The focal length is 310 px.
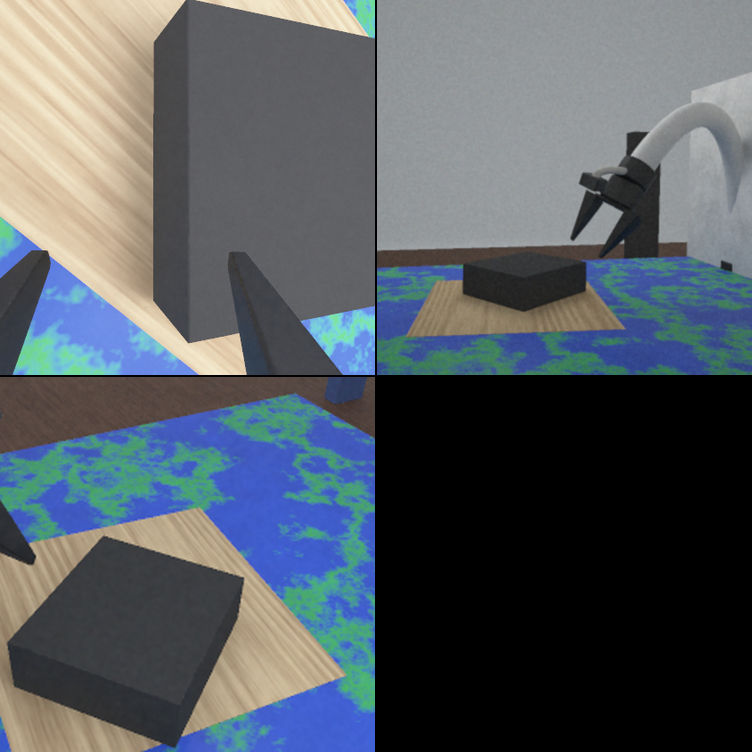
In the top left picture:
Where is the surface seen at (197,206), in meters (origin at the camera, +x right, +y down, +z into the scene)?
(0.005, 0.010, 0.168)

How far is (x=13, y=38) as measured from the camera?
0.181 metres

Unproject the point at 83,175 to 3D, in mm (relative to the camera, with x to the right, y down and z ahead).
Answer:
(-68, -8, 202)

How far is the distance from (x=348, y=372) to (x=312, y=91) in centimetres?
25.5

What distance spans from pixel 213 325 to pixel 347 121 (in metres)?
0.153

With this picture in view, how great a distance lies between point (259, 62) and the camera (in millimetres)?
182

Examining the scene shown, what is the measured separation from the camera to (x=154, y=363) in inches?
8.95

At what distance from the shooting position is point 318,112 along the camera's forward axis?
0.201 m

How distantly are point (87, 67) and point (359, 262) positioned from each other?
0.722 ft

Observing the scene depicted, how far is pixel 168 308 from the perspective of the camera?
7.75 inches

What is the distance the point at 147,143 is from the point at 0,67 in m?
0.103

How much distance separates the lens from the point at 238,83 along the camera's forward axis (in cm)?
17.7

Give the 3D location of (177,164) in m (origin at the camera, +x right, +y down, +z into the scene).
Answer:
(-0.006, -0.013, 0.179)

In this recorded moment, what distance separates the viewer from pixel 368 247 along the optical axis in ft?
0.722

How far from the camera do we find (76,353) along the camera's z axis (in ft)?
0.674

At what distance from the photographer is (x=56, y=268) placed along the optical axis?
198 millimetres
